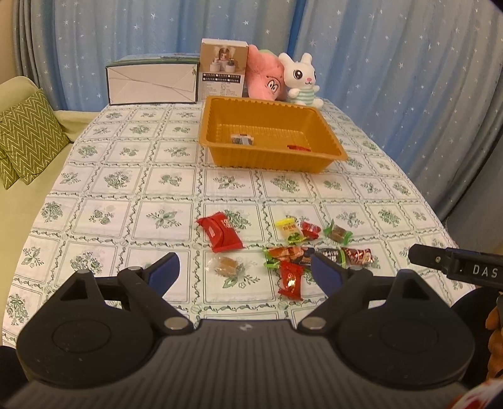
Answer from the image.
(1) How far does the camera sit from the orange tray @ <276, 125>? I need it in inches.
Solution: around 21.4 inches
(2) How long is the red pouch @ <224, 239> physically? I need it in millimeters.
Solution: around 51 millimeters
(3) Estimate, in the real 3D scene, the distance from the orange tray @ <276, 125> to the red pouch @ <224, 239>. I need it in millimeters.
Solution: around 355 millimeters
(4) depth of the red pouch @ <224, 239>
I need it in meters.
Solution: around 0.288 meters
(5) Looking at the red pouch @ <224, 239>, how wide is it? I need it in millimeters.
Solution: around 34 millimeters
